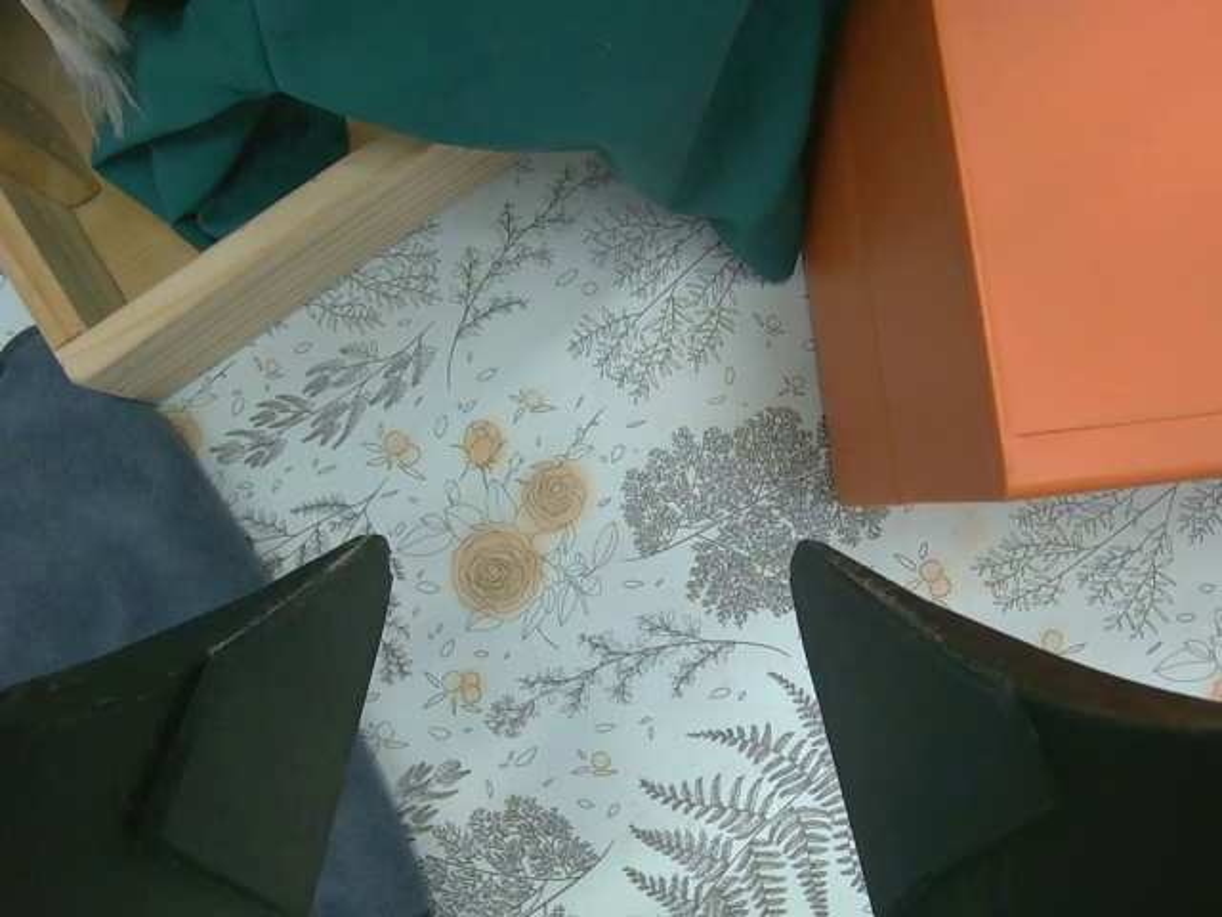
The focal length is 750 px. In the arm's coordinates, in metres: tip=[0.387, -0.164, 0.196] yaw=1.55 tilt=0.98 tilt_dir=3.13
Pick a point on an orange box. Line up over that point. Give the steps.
Orange box: at (1016, 230)
Spot straight below the gripper: (601, 550)
Offset right in the image: about 0.102 m
Offset up in the image: about 0.078 m
Image right, in the arm's axes = (cos(yaw), sin(yaw)) = (cos(1.55), sin(1.55)) = (0.021, 1.000)
Image up, in the arm's axes = (-sin(yaw), cos(yaw)) = (-1.000, 0.021)
Move = offset right * image right + offset up * image up = 0.102 * (0.021, 1.000) + 0.078 * (-1.000, 0.021) = (-0.076, 0.104) m
New position = tip + move = (0.387, -0.164) + (-0.076, 0.104) = (0.311, -0.060) m
Length of the move = sqrt((-0.076)^2 + 0.104^2) = 0.129 m
Lined up already (within 0.02 m)? 0.129 >= 0.02, so no
